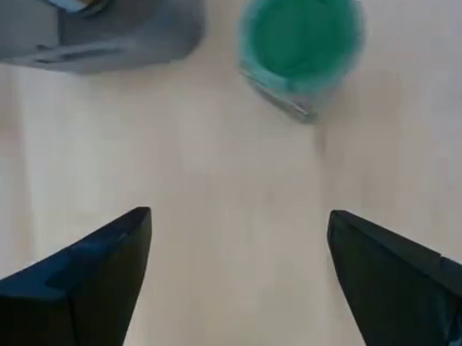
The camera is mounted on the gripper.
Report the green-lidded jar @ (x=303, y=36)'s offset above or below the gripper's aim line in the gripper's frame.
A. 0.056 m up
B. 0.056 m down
A. 0.056 m up
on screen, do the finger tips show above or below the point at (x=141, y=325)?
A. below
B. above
B. above
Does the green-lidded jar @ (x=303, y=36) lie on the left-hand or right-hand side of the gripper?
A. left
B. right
B. right
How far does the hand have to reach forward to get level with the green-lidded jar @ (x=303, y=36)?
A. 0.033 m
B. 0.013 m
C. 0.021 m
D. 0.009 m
A. 0.033 m
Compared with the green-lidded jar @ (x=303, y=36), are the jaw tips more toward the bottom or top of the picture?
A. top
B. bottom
B. bottom
